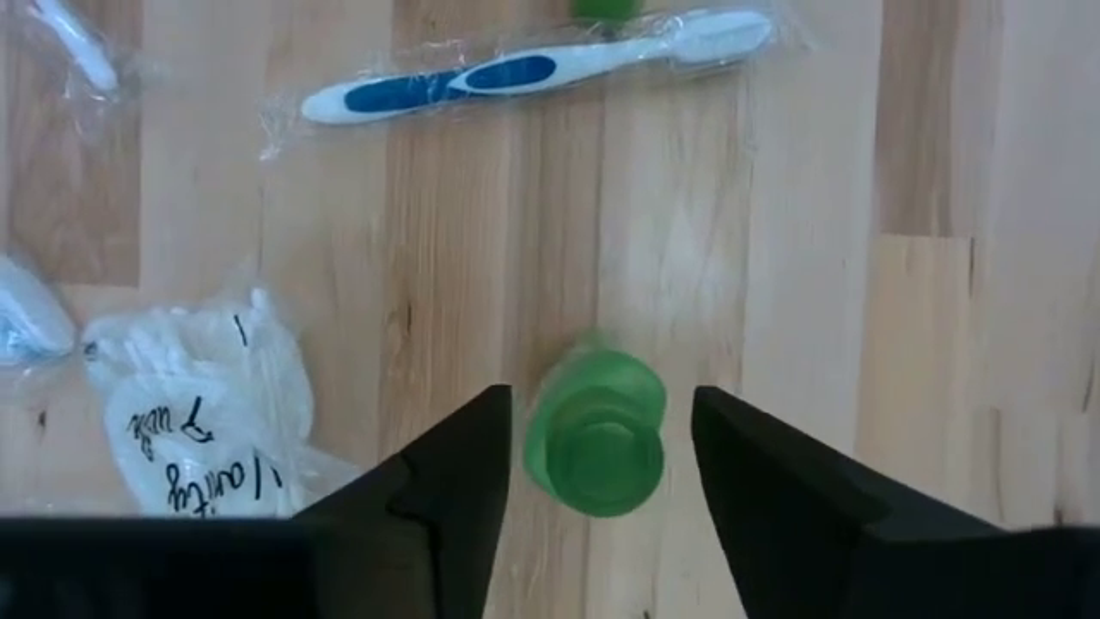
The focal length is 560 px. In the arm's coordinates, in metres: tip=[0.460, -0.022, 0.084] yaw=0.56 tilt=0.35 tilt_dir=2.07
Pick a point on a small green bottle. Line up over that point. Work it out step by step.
Small green bottle: pixel (597, 435)
Spot straight below the gripper: (605, 406)
Gap right in the image ~ -0.002 m
Gap up in the image ~ -0.005 m
Image right, in the arm's axes = (cos(yaw), sin(yaw)) = (cos(0.56), sin(0.56)) = (0.847, 0.531)
Image up, in the arm's axes = (-sin(yaw), cos(yaw)) = (-0.531, 0.847)
Move = gap right * image right + gap up * image up = -0.002 * (0.847, 0.531) + (-0.005) * (-0.531, 0.847) = (0.001, -0.005) m
New position = tip + move = (0.460, -0.022) + (0.001, -0.005) = (0.461, -0.027) m
Length of the move = sqrt(0.001**2 + (-0.005)**2) = 0.005 m
Lined up already (within 0.02 m)? 0.005 < 0.02, so yes
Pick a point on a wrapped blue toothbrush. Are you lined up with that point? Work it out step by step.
Wrapped blue toothbrush: pixel (535, 67)
Spot straight below the gripper: (605, 406)
Gap right in the image ~ -0.014 m
Gap up in the image ~ 0.101 m
Image right, in the arm's axes = (cos(yaw), sin(yaw)) = (cos(0.56), sin(0.56)) = (0.847, 0.531)
Image up, in the arm's axes = (-sin(yaw), cos(yaw)) = (-0.531, 0.847)
Move = gap right * image right + gap up * image up = -0.014 * (0.847, 0.531) + 0.101 * (-0.531, 0.847) = (-0.065, 0.078) m
New position = tip + move = (0.460, -0.022) + (-0.065, 0.078) = (0.395, 0.056) m
Length of the move = sqrt((-0.065)**2 + 0.078**2) = 0.102 m
Lined up (within 0.02 m)? 0.102 >= 0.02, so no
